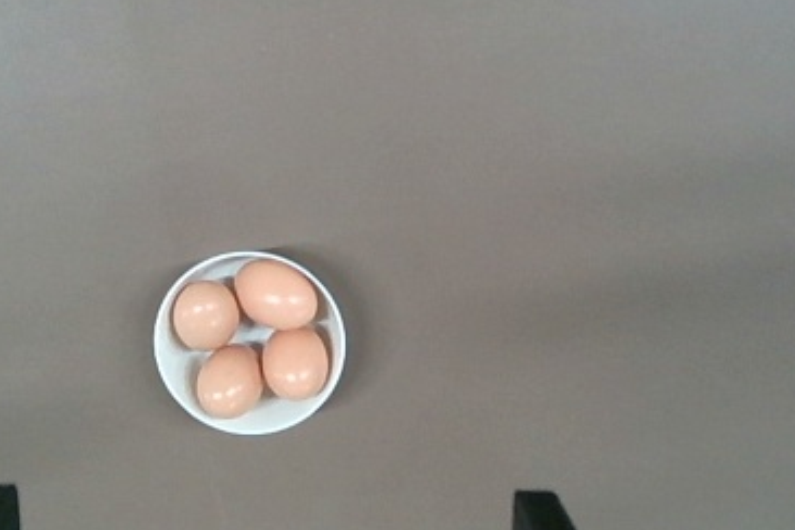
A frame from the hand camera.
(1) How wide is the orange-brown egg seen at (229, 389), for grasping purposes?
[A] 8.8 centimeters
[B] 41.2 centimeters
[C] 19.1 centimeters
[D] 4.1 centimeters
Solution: D
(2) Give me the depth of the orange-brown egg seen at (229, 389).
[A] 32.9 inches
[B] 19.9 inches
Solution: B
